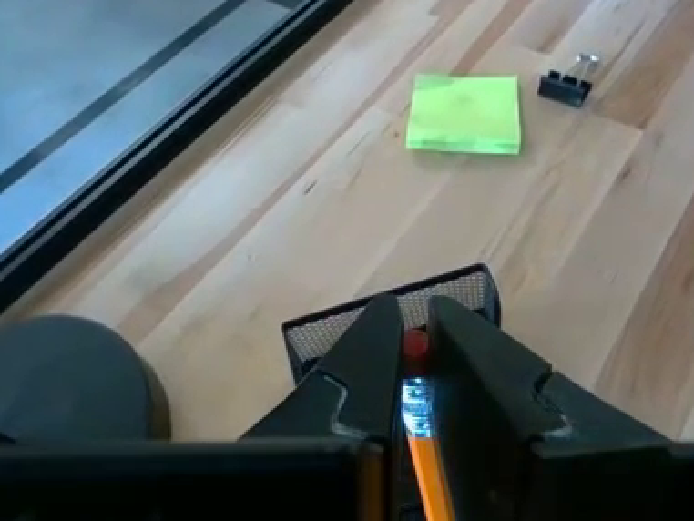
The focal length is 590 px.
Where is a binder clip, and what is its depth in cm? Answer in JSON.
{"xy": [569, 88], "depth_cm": 41.5}
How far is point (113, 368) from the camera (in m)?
0.308
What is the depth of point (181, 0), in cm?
229.6
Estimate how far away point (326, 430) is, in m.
0.060
